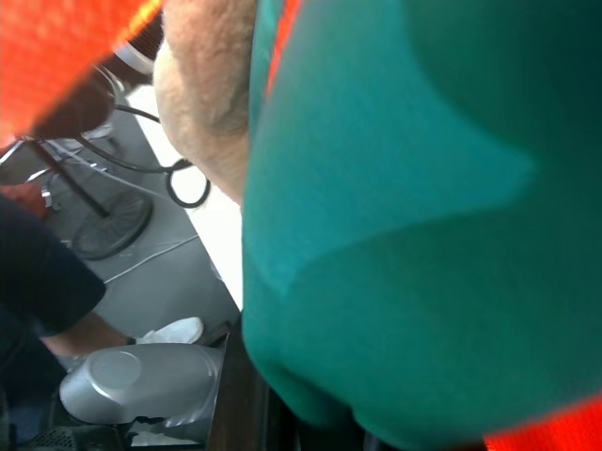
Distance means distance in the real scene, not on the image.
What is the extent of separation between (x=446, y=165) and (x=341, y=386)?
0.04m

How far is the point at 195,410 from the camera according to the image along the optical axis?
1.322ft

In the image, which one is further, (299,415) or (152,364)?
(152,364)

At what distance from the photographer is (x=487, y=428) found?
5.3 cm

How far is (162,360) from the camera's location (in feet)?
1.36

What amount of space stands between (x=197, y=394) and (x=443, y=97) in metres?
0.44

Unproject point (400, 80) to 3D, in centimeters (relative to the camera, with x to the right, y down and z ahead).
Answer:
(1.3, -1.8, 4.6)

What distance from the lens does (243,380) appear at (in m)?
0.06

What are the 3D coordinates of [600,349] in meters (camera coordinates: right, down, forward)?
(0.038, 0.016, 0.046)

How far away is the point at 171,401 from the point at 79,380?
94 mm

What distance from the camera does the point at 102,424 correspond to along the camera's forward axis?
1.153 feet

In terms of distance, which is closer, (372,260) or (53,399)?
(372,260)

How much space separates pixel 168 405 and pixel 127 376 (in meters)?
0.05

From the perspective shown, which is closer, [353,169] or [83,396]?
[353,169]

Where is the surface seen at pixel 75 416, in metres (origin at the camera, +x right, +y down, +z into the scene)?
(-0.210, 0.183, 0.350)

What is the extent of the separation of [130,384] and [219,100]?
39.0cm

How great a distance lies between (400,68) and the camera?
4.6cm

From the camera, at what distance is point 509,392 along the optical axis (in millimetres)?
50

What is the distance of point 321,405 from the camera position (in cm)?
5.9

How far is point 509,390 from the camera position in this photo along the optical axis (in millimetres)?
49

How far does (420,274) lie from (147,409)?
405 mm
